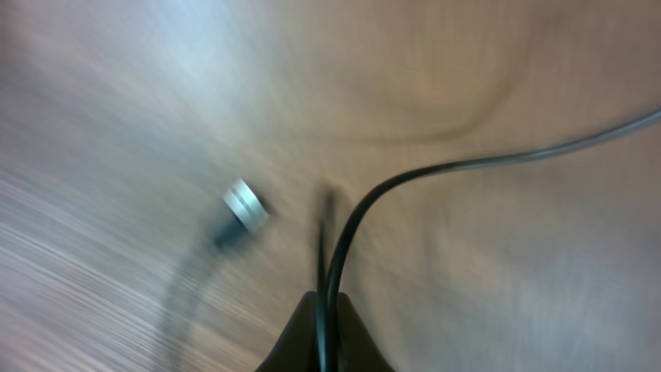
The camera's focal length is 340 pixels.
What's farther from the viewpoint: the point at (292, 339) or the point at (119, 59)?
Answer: The point at (119, 59) sits farther back.
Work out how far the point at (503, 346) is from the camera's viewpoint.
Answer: About 14.7 cm from the camera.
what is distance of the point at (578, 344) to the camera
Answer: It's about 14.3 cm away.
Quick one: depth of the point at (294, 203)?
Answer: Maybe 15.0 cm.
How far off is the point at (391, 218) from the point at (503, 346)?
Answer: Around 7.6 cm, point to point.
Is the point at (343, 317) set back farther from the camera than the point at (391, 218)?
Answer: No.
